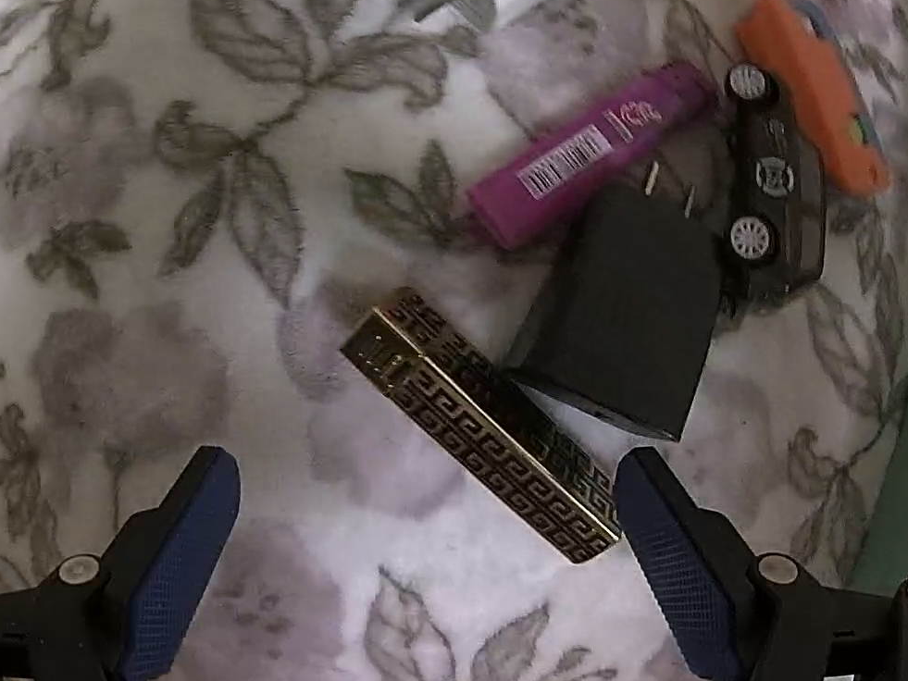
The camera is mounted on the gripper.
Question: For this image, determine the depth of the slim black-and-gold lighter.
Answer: approx. 12.4cm

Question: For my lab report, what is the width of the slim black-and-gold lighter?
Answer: approx. 2.3cm

